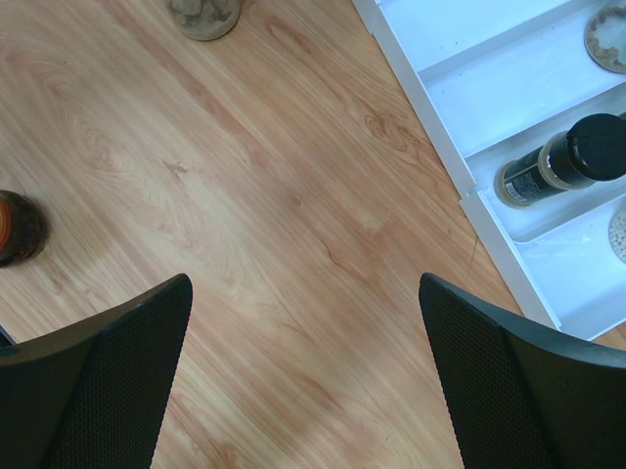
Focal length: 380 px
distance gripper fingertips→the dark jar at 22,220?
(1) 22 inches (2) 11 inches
2

